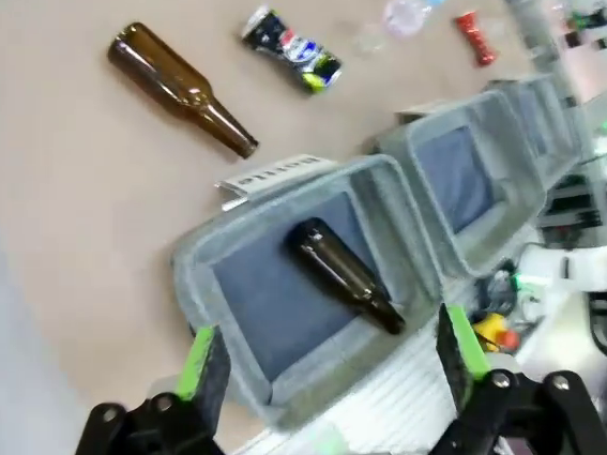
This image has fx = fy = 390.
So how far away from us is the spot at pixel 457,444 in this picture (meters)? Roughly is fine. Approximately 0.07 m.
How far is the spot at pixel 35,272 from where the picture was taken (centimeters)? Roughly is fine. Approximately 32 cm.
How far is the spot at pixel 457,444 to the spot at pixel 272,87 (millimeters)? Approximately 464 mm.
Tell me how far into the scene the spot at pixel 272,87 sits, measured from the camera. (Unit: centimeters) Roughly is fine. Approximately 47 cm.
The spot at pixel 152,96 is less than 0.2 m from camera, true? No.
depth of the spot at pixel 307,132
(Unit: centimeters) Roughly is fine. Approximately 49 cm.
